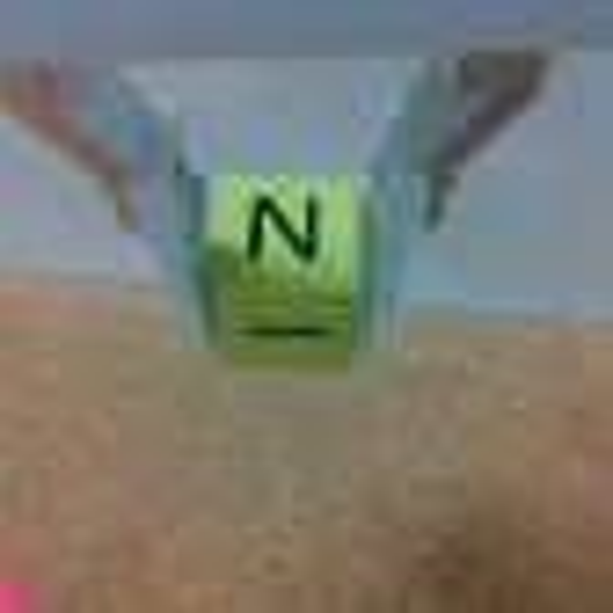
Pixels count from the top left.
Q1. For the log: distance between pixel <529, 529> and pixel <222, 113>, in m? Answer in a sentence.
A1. The direct distance between pixel <529, 529> and pixel <222, 113> works out to 0.212 m.

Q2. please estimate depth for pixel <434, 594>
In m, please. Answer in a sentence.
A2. The estimated depth of pixel <434, 594> from the camera is 0.278 m.

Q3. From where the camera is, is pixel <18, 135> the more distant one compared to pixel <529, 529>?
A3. Yes

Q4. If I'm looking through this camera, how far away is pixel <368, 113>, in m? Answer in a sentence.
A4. In camera coordinates, pixel <368, 113> has a depth of 0.325 m.

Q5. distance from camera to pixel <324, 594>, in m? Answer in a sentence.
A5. As far as I can tell, pixel <324, 594> is 0.282 m from the camera.

